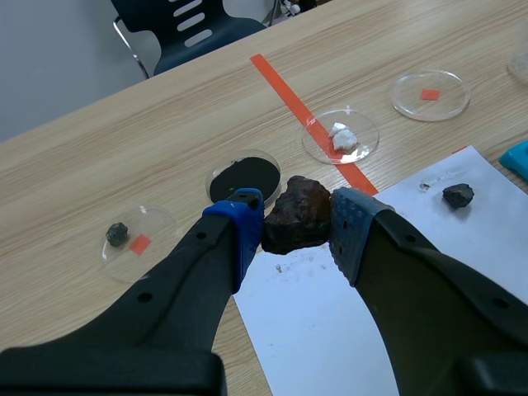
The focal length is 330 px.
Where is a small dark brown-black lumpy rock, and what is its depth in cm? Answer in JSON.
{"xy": [459, 195], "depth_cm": 31.0}
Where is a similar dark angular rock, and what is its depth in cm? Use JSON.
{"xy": [116, 234], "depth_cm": 35.7}
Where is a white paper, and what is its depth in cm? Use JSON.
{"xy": [314, 334], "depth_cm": 28.0}
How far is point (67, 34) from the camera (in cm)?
92.6
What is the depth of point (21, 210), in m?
0.426
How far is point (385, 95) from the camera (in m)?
0.426
